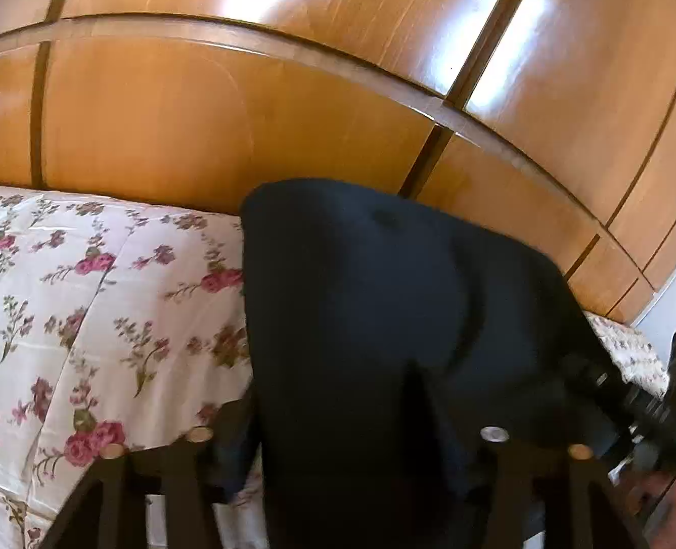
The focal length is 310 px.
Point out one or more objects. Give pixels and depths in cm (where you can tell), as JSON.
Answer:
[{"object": "wooden wardrobe", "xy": [199, 115], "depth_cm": 21.5}, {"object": "floral bedspread", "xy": [73, 291]}]

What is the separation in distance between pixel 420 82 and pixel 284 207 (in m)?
0.184

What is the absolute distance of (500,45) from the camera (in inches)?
8.04

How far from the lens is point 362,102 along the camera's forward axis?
0.775 ft

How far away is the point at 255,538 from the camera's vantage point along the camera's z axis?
8.3 centimetres

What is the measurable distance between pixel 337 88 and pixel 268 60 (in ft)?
0.205

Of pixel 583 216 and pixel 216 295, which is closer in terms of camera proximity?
pixel 216 295

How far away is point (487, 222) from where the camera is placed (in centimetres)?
34.4

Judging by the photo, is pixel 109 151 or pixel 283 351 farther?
pixel 109 151

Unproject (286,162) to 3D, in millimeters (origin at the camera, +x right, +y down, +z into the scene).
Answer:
(-46, -100, 260)

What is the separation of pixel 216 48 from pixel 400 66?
0.152m

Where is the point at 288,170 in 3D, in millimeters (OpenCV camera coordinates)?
(-44, -94, 265)

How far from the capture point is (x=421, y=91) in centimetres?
23.5

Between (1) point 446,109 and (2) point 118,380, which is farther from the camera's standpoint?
(1) point 446,109

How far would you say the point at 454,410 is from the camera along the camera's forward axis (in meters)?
0.091

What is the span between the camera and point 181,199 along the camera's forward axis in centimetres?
25.9

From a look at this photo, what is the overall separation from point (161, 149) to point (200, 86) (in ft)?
0.215

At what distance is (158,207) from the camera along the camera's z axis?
20.7 cm
